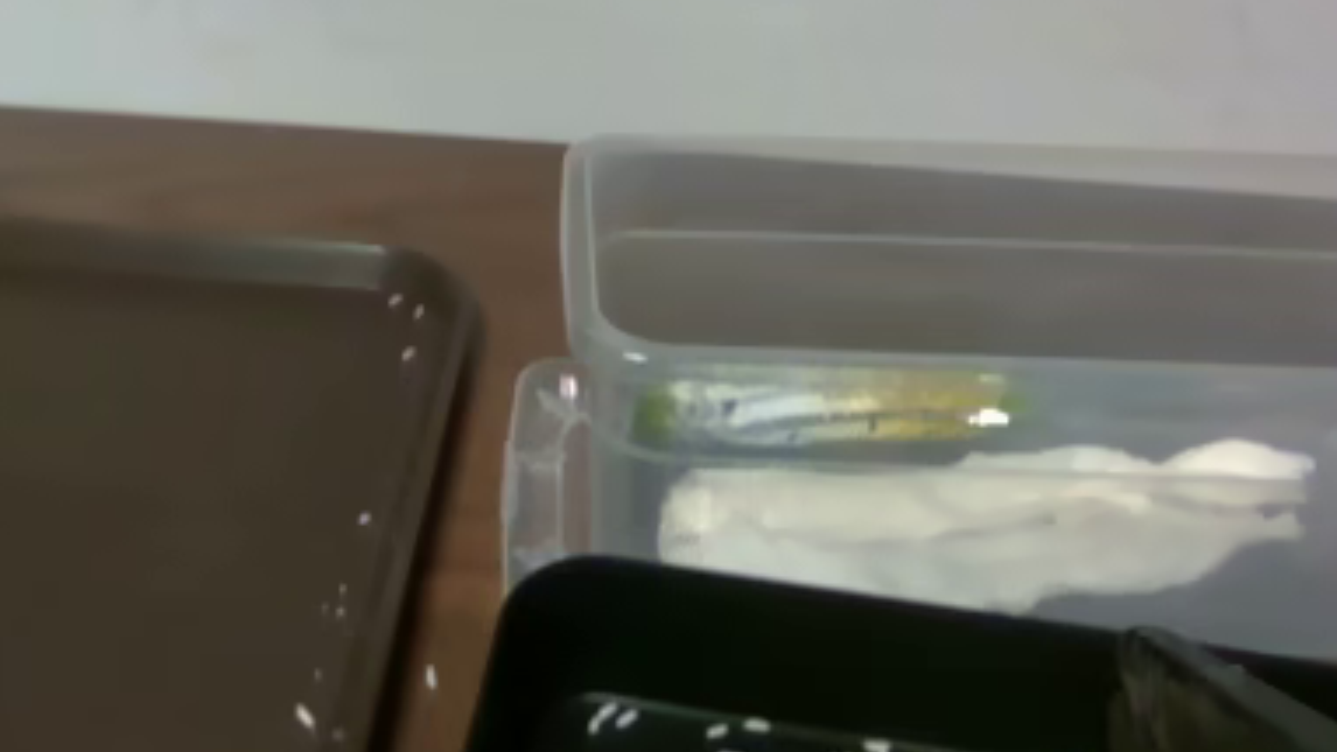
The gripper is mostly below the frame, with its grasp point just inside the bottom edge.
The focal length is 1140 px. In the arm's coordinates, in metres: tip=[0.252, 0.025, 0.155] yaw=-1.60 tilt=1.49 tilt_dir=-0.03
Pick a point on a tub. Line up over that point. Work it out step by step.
Tub: at (1062, 243)
Going straight down, the gripper lands: below the picture
Gap right in the picture ≈ 0.178 m
Gap up in the picture ≈ 0.274 m
Picture right, in the arm's axes = (cos(yaw), sin(yaw)) = (cos(-1.60), sin(-1.60)) = (-0.029, -1.000)
Picture up, in the arm's axes = (-sin(yaw), cos(yaw)) = (1.000, -0.029)
Move = gap right * picture right + gap up * picture up = 0.178 * (-0.029, -1.000) + 0.274 * (1.000, -0.029) = (0.269, -0.186) m
New position = tip + move = (0.252, 0.025) + (0.269, -0.186) = (0.521, -0.161) m
Distance to move = sqrt(0.269^2 + (-0.186)^2) = 0.327 m
Lined up before the move (within 0.02 m)? 0.327 >= 0.02, so no
